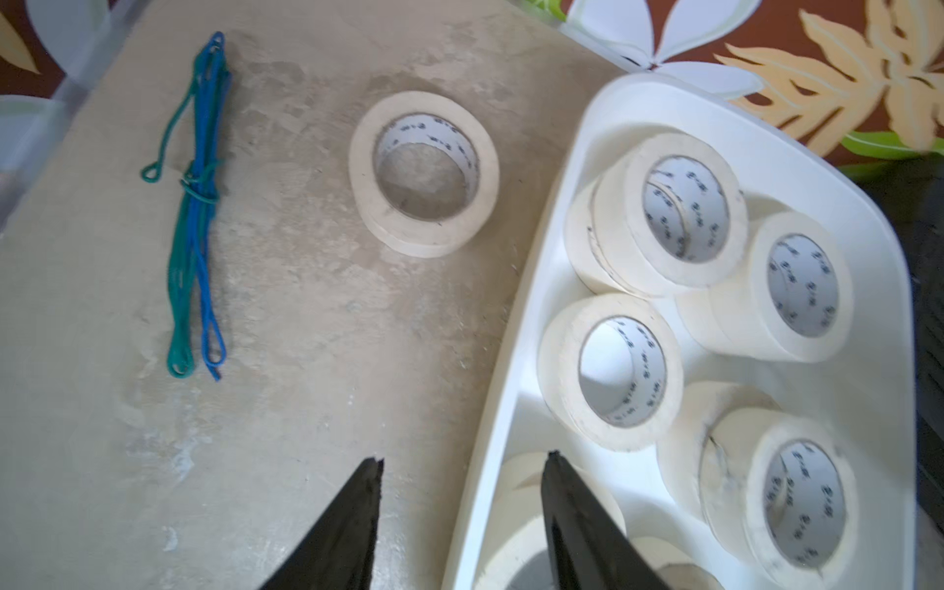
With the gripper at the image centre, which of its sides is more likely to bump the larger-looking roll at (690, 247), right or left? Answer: right
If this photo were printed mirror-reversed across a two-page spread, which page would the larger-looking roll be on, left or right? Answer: left
